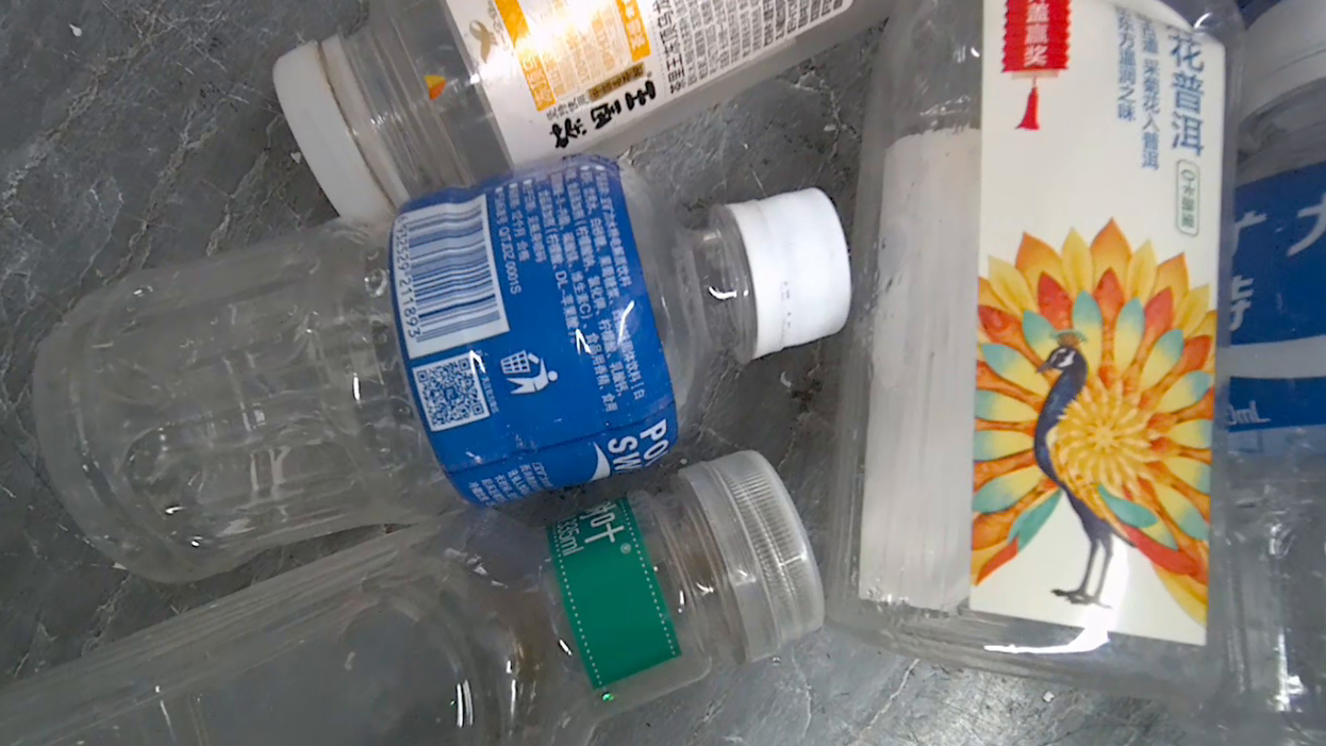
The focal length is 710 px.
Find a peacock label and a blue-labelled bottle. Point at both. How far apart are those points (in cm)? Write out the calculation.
Peacock label: at (1098, 252), depth ≈ 12.0 cm
Blue-labelled bottle: at (347, 377), depth ≈ 13.2 cm
Difference across the image ≈ 13.2 cm
Depth difference = 13.2 − 12.0 = 1.2 cm
Total distance = √(difference across the image² + depth difference²) = √(13.2² + 1.2²) = 13.3 cm
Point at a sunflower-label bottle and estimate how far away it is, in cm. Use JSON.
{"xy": [1028, 390], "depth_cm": 11.9}
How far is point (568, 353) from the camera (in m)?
0.128
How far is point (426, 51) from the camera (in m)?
0.143
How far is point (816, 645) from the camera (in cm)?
18.0
